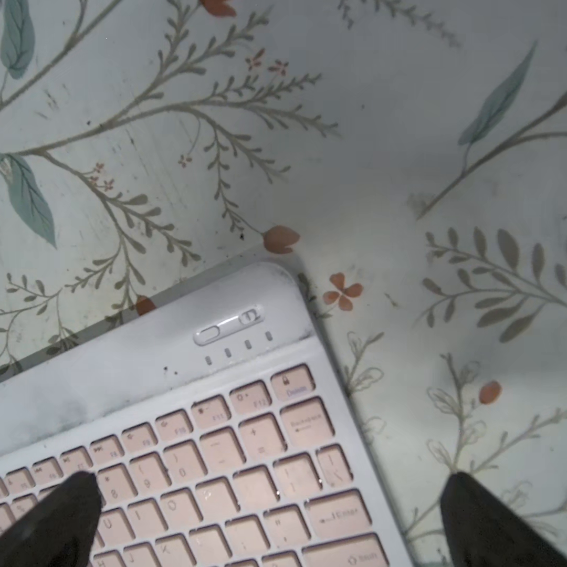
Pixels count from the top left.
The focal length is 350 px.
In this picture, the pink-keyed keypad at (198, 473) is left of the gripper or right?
Left
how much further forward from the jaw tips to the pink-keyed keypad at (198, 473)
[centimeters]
3.3 centimeters
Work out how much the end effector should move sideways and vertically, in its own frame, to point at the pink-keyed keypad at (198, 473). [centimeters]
Left: 3.0 centimeters, down: 3.4 centimeters
